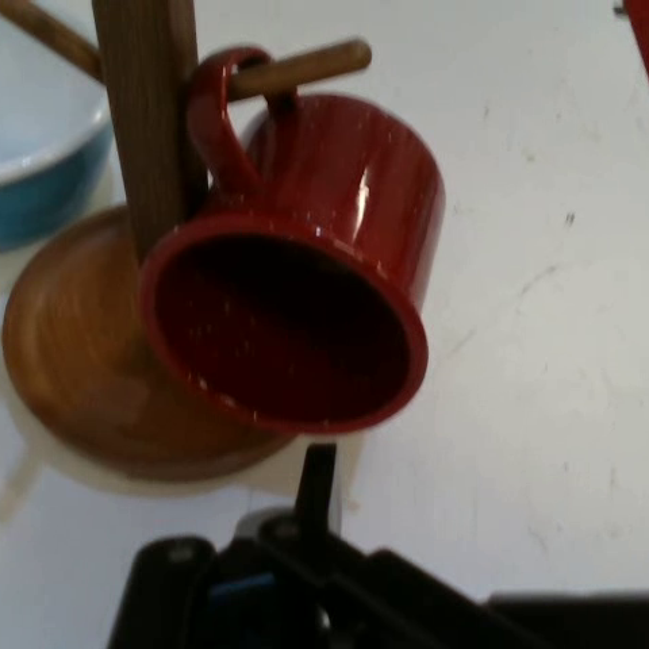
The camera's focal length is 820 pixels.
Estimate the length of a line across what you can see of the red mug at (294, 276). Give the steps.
Real size ≈ 12.3 cm
Endpoints: (256, 423), (342, 96)
Size in the image = √((342 - 256)² + (423 - 96)²) = 338 px
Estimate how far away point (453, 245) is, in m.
0.43
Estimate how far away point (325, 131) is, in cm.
27.8
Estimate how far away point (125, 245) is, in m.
0.39
